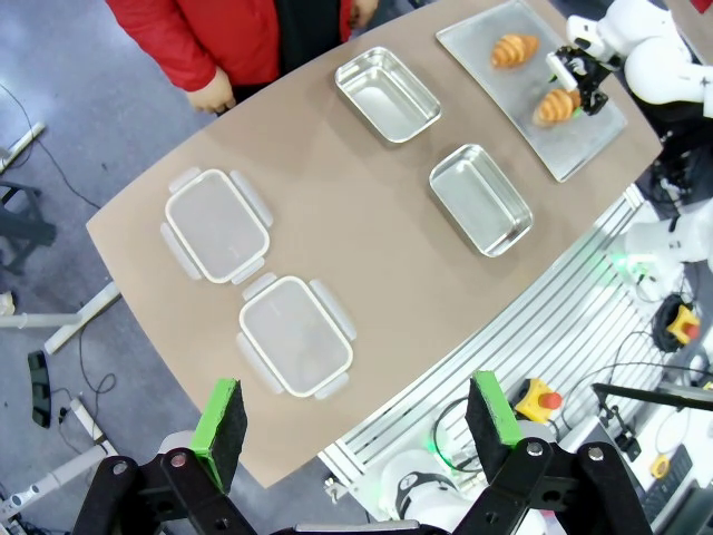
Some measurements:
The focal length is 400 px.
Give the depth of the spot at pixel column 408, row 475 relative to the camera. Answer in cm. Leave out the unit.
69.4
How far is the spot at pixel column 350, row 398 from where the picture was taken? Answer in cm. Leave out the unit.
66.8
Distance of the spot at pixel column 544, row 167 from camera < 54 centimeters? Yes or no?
No.
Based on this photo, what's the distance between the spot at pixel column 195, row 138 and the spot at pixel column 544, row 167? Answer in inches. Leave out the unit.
27.0
